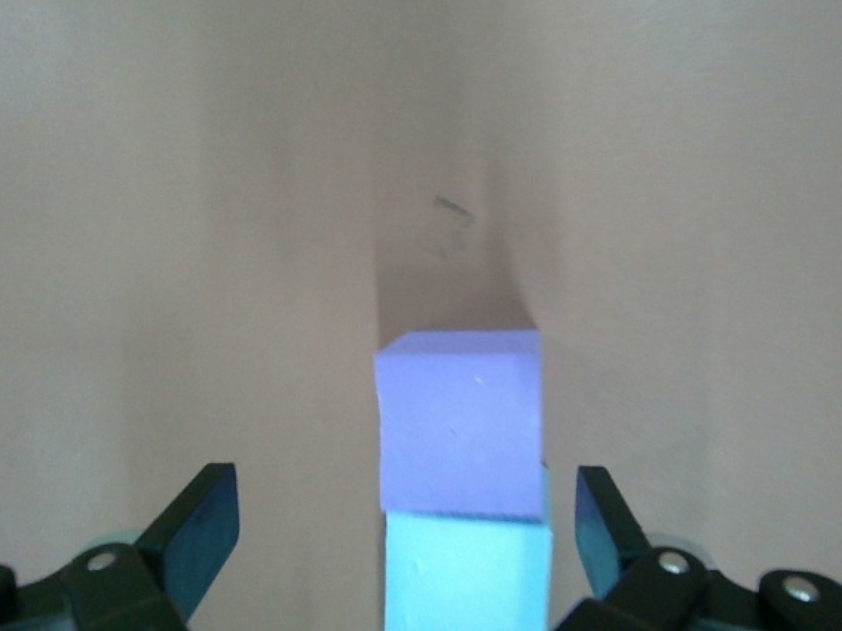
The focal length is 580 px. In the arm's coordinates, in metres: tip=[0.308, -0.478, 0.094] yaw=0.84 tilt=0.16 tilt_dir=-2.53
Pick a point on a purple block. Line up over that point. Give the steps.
Purple block: at (459, 392)
Spot straight below the gripper: (433, 447)
Error right in the image ≈ 0.010 m
Error up in the image ≈ 0.020 m
Image right, in the arm's axes = (cos(yaw), sin(yaw)) = (cos(0.84), sin(0.84)) = (0.667, 0.745)
Image up, in the arm's axes = (-sin(yaw), cos(yaw)) = (-0.745, 0.667)
Move = error right * image right + error up * image up = 0.010 * (0.667, 0.745) + 0.020 * (-0.745, 0.667) = (-0.008, 0.021) m
New position = tip + move = (0.308, -0.478) + (-0.008, 0.021) = (0.300, -0.457) m
Distance to move = sqrt((-0.008)^2 + 0.021^2) = 0.022 m
Lined up already (within 0.02 m)? 0.022 >= 0.02, so no
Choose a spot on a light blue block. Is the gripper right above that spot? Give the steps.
Light blue block: at (459, 572)
Spot straight below the gripper: (433, 447)
Error right in the image ≈ 0.009 m
Error up in the image ≈ -0.046 m
Image right, in the arm's axes = (cos(yaw), sin(yaw)) = (cos(0.84), sin(0.84)) = (0.667, 0.745)
Image up, in the arm's axes = (-sin(yaw), cos(yaw)) = (-0.745, 0.667)
Move = error right * image right + error up * image up = 0.009 * (0.667, 0.745) + (-0.046) * (-0.745, 0.667) = (0.040, -0.024) m
New position = tip + move = (0.308, -0.478) + (0.040, -0.024) = (0.348, -0.502) m
Distance to move = sqrt(0.040^2 + (-0.024)^2) = 0.047 m
Lined up (within 0.02 m)? 0.047 >= 0.02, so no
